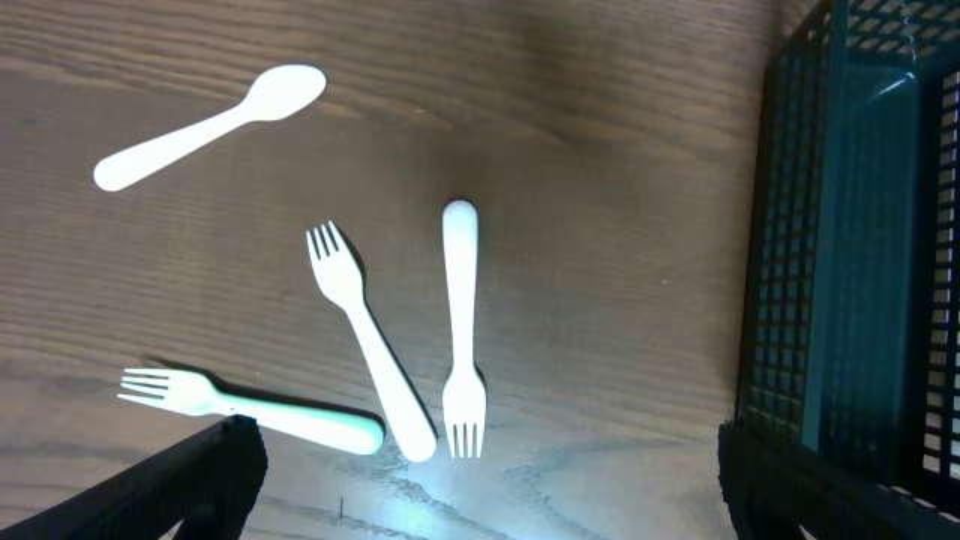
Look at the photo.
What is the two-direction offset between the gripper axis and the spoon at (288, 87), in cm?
left 13 centimetres and up 4 centimetres
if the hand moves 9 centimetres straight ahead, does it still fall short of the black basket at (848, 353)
yes
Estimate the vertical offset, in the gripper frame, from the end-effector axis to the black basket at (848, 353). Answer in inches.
down 4 inches
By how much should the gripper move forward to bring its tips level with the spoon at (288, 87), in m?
roughly 0.27 metres
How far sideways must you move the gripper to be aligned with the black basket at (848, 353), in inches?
right 9 inches
